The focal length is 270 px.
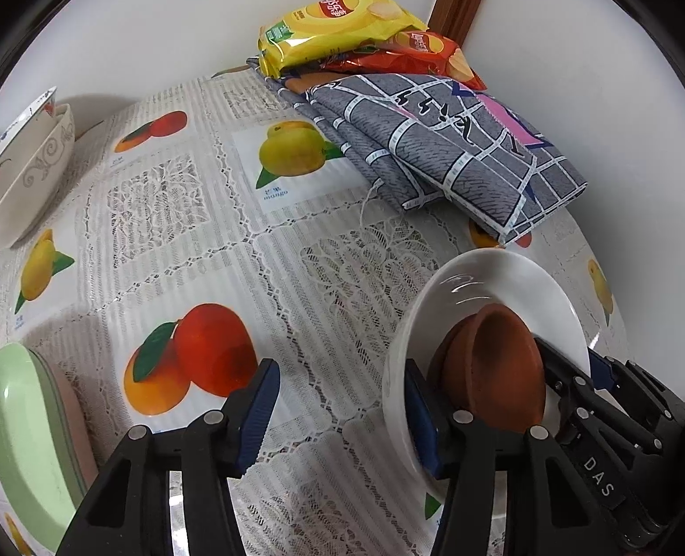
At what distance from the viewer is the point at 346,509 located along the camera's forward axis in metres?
0.103

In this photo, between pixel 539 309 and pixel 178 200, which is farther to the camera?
pixel 178 200

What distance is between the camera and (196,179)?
6.74 inches

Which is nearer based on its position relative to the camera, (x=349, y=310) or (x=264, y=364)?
(x=264, y=364)

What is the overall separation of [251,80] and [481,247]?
0.308 meters

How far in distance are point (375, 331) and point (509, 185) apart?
0.119 meters

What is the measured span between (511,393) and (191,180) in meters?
0.243

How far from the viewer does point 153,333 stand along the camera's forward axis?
124 mm

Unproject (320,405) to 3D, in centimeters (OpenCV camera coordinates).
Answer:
(-1.1, 6.4, 12.6)

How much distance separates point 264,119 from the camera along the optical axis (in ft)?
0.691

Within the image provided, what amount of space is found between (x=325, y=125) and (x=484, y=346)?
19.6 centimetres

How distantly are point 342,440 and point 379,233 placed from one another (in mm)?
125

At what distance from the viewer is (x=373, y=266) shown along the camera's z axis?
0.530 feet

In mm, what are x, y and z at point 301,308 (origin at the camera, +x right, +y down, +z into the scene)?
(-22, 17, 145)

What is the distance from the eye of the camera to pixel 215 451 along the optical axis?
0.193ft

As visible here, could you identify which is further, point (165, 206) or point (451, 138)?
point (451, 138)

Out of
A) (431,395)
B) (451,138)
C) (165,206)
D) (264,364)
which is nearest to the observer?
(431,395)

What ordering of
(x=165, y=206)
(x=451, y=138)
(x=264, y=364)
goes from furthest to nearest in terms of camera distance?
(x=451, y=138) → (x=165, y=206) → (x=264, y=364)

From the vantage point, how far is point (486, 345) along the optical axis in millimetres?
118

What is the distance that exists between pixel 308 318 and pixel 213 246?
0.074m

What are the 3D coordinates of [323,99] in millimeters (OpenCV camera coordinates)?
(-13, -136, 174)

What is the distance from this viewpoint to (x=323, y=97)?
0.173 meters

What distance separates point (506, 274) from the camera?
12.0cm
